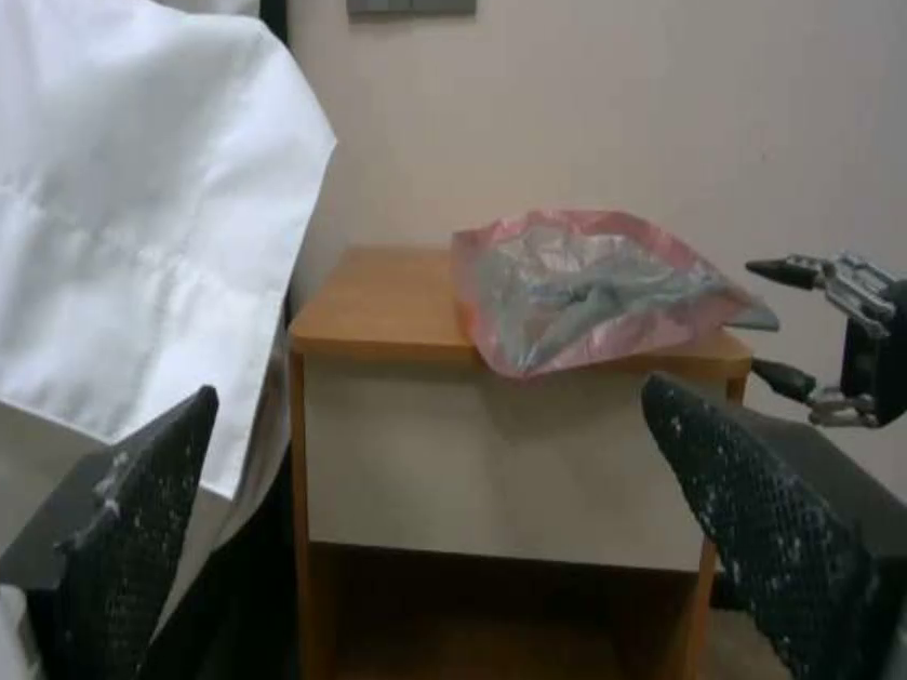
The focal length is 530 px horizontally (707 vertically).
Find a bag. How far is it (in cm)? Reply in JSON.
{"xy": [582, 290], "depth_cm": 48.2}
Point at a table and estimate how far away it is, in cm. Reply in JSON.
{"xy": [377, 301], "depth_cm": 54.6}
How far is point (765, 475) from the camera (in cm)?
8.5
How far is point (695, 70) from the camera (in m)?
0.669
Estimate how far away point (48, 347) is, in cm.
17.0
